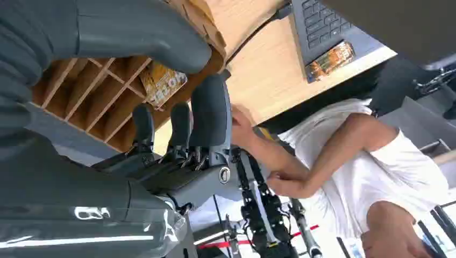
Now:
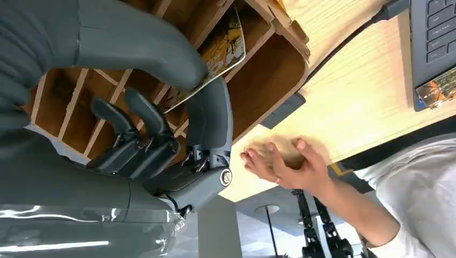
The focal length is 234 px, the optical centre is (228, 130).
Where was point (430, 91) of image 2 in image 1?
[314, 68]
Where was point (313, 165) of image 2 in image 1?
[240, 126]
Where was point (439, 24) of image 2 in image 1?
[312, 24]
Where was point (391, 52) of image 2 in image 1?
[286, 42]
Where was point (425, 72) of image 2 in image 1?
[309, 55]
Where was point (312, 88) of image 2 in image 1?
[235, 66]
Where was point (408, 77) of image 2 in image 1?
[300, 59]
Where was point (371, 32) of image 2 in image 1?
[271, 27]
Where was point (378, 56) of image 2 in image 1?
[278, 43]
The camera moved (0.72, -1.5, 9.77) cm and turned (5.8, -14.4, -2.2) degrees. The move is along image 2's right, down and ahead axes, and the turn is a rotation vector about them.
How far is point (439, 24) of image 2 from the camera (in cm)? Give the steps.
In image 1: (312, 24)
Lens distortion: small
Corrected for the turn = (312, 24) rotated by (-5.8, 14.4, 2.2) degrees = (385, 44)
Parallax in x = 385 − 439 = -54 px
Pixels from centre = 385 − 228 = 157 px
Depth = (focal length × move right − pixels from centre × move ahead) ÷ parallax = (234 × 0.72 − 157 × 9.77) ÷ (-54) = (168.48 − 1533.89) ÷ (-54) = -1365.41 ÷ (-54) = 25.3 cm
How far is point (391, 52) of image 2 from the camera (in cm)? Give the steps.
In image 1: (286, 42)
Lens distortion: small
Corrected for the turn = (286, 42) rotated by (-5.8, 14.4, 2.2) degrees = (354, 64)
Parallax in x = 354 − 391 = -37 px
Pixels from centre = 354 − 228 = 126 px
Depth = (focal length × move right − pixels from centre × move ahead) ÷ parallax = (234 × 0.72 − 126 × 9.77) ÷ (-37) = (168.48 − 1231.02) ÷ (-37) = -1062.54 ÷ (-37) = 28.7 cm
